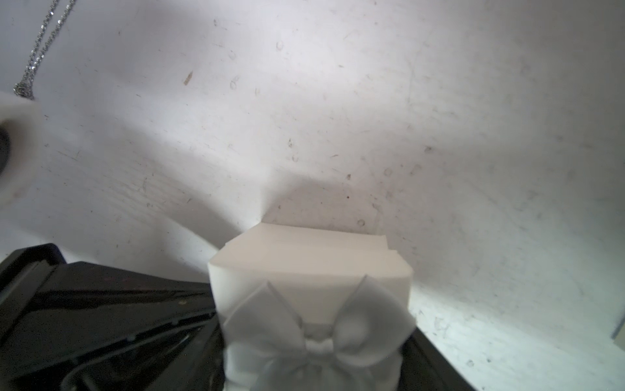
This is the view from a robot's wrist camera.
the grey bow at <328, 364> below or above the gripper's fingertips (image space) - below
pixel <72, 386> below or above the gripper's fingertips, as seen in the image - below
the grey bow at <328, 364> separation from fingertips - 0.9in
